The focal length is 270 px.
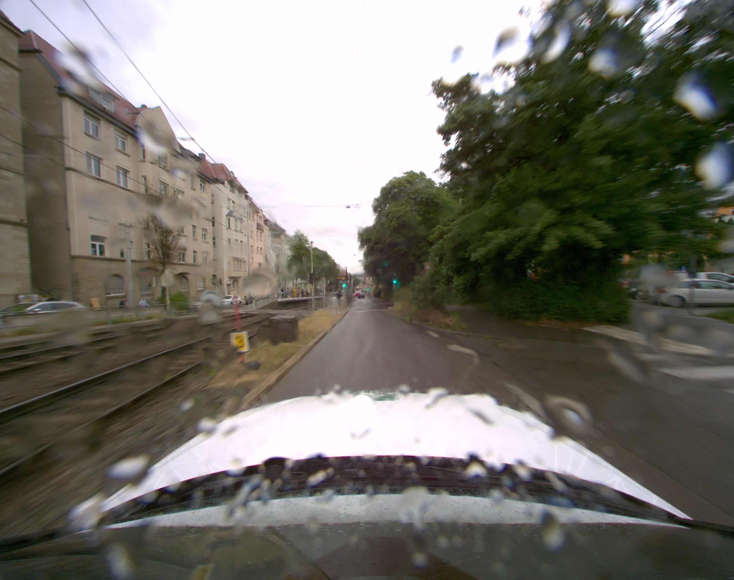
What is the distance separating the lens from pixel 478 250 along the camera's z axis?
8630 millimetres

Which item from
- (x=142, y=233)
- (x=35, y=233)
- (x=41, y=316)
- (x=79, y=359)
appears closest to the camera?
(x=79, y=359)

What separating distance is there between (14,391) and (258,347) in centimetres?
417

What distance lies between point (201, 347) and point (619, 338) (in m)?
12.2

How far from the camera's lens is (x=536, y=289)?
9104 mm

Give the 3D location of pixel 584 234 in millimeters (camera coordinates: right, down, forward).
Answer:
(5324, -1337, 6889)

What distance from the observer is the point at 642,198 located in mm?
7675

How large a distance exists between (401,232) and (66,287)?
92.4 ft

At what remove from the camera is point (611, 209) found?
704 centimetres

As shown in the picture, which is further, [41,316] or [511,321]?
[41,316]

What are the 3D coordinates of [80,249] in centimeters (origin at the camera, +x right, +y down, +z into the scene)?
(-2296, -299, 2161)

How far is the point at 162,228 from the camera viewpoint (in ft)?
80.4

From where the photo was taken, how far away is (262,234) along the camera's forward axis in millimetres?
59233

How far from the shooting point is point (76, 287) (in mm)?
21519

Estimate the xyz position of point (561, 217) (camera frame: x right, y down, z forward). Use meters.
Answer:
(5.16, -1.90, 7.49)

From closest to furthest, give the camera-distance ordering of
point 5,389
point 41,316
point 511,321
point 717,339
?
1. point 5,389
2. point 717,339
3. point 511,321
4. point 41,316

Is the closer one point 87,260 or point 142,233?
point 87,260

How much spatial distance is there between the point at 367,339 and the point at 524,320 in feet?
18.2

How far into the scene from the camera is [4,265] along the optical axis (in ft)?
56.0

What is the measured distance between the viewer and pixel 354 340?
8.97m

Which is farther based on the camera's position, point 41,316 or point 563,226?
point 41,316

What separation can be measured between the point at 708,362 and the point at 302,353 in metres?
8.06

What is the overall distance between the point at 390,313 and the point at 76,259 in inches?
973
